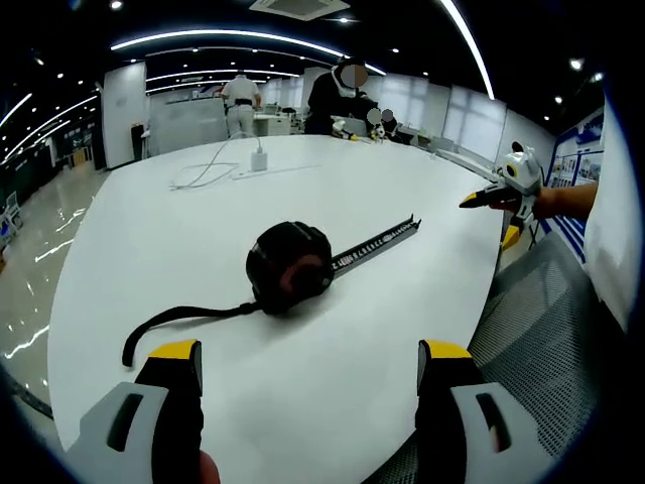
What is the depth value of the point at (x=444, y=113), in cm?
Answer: 401.0 cm
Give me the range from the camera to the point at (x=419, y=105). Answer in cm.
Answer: 440.5 cm
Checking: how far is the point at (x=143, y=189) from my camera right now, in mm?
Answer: 435 mm
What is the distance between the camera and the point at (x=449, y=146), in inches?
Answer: 144.6 in
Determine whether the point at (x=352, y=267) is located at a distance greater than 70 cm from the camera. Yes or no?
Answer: no
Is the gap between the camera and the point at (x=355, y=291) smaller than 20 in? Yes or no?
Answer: yes
